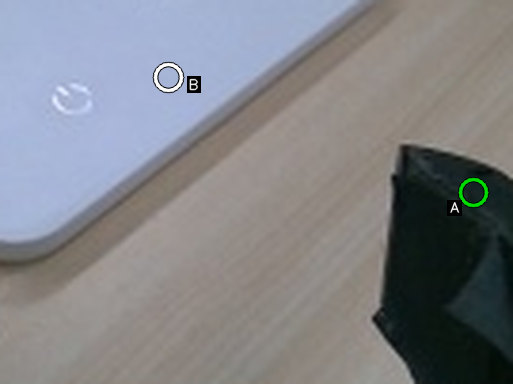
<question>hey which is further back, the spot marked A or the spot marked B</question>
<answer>the spot marked B</answer>
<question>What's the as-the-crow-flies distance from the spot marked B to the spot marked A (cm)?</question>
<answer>roughly 13.1 centimetres</answer>
